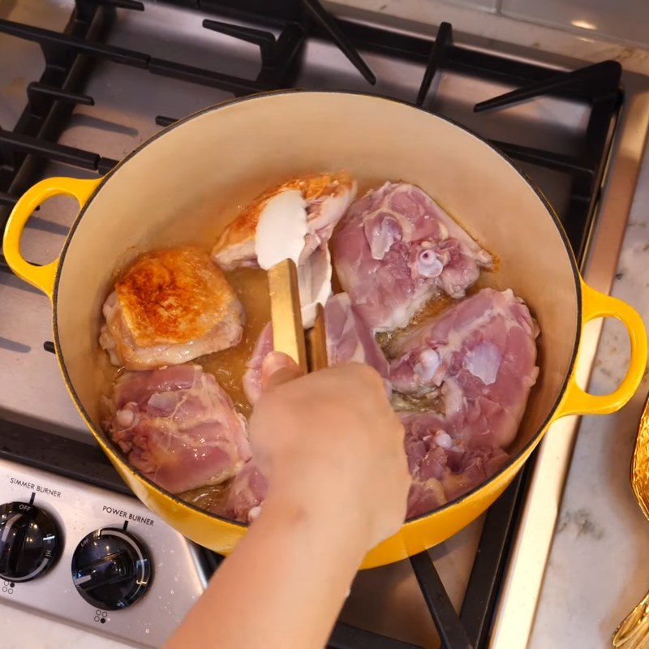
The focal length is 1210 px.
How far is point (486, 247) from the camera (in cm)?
84.9
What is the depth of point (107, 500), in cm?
72.7
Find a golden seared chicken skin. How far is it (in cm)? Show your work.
Pixel: (170, 310)
Endpoints: (99, 337), (232, 289)
Apparent size = sqrt((232 - 99)^2 + (337 - 289)^2) = 141 px
True size ≈ 9.4 cm
Distance = focal length * true size / apparent size = 1210 * 9.4 / 141 = 80.7 cm
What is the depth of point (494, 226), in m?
0.83
